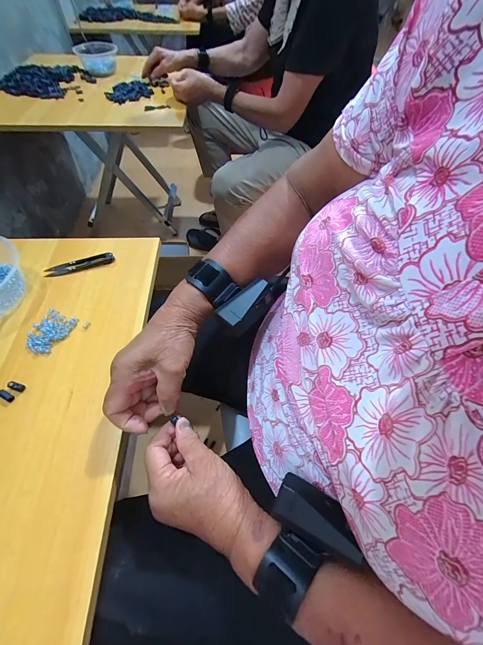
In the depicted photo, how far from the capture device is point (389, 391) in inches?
6.32

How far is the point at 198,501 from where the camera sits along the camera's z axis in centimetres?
24.4

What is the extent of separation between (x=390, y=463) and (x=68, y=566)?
286 millimetres

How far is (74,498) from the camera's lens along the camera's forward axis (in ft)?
0.901

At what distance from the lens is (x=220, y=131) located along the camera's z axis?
39.50 inches

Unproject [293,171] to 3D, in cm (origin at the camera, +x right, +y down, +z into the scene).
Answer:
(5.9, -16.9, 31.8)

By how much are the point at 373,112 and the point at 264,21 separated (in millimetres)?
1000

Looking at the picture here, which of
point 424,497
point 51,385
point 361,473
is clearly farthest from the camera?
point 51,385

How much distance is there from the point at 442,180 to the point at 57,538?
40.7 cm

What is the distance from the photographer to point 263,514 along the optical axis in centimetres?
24.8

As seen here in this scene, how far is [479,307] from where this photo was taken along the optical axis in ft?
0.429

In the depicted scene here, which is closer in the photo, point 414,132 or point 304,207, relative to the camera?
point 414,132

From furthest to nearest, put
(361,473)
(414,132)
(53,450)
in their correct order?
(53,450)
(414,132)
(361,473)

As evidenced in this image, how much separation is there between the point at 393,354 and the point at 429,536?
8.7 cm

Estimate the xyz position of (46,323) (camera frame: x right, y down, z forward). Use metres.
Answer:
(-0.259, 0.001, 0.375)

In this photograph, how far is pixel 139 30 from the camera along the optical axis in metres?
1.266

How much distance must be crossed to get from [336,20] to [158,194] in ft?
3.181

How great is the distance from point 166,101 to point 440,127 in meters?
0.894

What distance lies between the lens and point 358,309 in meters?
0.194

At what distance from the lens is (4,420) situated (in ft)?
1.013

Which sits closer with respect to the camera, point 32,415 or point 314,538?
point 314,538

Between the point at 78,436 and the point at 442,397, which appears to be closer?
the point at 442,397

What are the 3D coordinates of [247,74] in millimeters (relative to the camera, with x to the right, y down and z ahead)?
(19, -856, 975)
